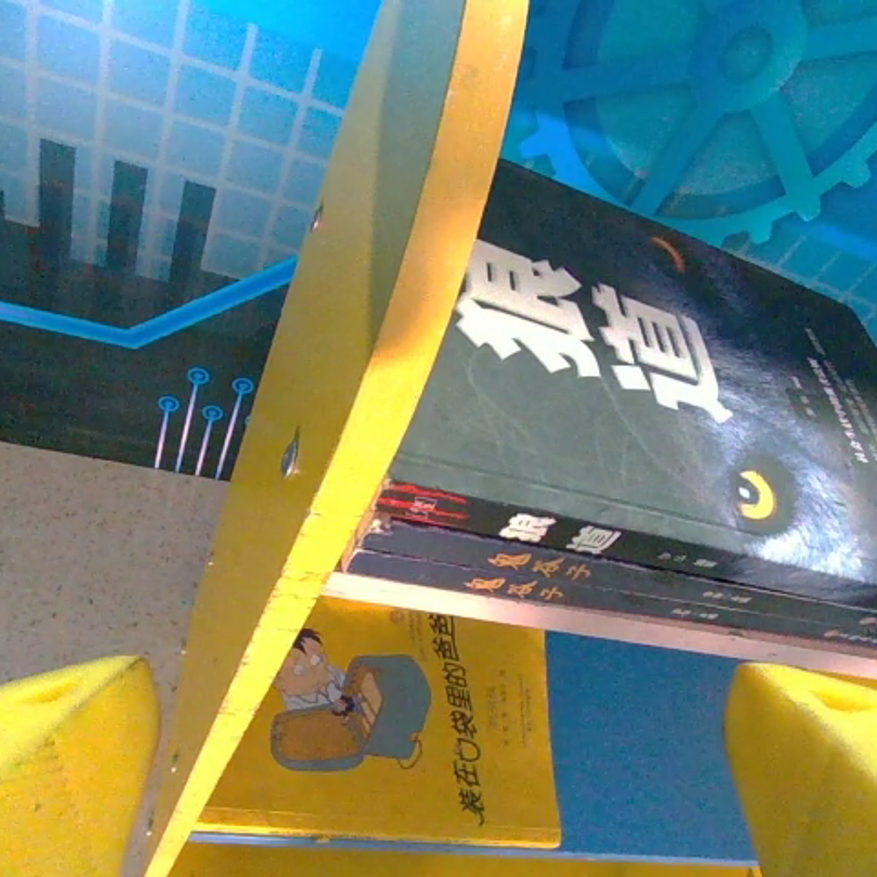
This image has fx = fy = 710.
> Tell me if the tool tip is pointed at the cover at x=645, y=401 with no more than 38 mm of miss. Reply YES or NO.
NO
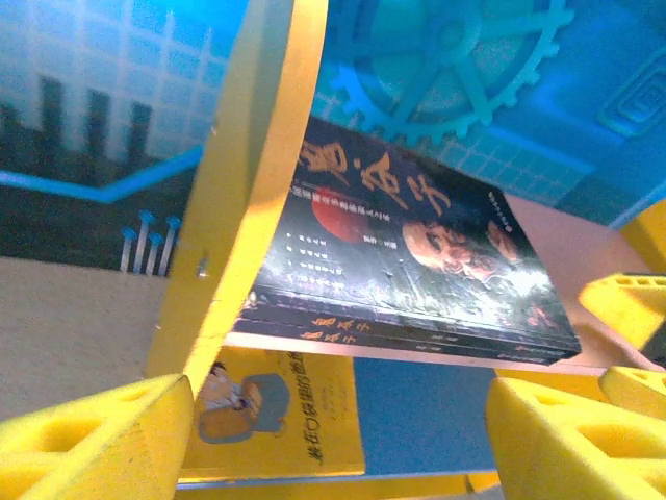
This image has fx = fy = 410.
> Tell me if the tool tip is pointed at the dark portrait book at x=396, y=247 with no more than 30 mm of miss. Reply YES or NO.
NO
